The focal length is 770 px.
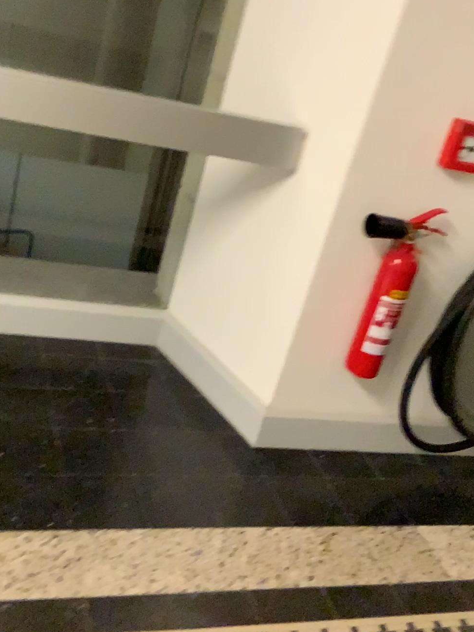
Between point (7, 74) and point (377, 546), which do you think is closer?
point (7, 74)

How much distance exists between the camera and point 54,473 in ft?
6.72

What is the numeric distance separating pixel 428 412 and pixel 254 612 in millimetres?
1063

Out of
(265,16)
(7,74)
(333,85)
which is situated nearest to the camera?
(7,74)

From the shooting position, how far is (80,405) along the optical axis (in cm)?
236

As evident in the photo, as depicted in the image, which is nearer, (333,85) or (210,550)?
(210,550)

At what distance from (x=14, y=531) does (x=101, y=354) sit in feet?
2.96

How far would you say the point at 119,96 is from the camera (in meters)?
1.97

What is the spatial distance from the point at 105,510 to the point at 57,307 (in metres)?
0.91

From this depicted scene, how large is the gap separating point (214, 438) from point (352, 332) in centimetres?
54

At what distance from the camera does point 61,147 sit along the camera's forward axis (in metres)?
2.43

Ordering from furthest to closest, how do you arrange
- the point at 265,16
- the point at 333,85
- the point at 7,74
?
the point at 265,16
the point at 333,85
the point at 7,74

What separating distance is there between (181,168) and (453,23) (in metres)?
1.03

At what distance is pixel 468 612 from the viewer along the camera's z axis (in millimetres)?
2037

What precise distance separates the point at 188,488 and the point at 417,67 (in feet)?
4.22

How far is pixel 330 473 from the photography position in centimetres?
240

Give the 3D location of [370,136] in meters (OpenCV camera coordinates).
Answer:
(0.36, -0.48, 2.05)

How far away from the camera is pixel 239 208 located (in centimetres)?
244

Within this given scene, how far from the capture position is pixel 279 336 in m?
2.33

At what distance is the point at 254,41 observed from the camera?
2.32 metres

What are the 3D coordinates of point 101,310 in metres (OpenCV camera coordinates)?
(-0.48, -0.02, 2.72)

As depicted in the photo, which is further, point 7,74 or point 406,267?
point 406,267

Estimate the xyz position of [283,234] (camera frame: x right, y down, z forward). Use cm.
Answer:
(14, -24, 230)
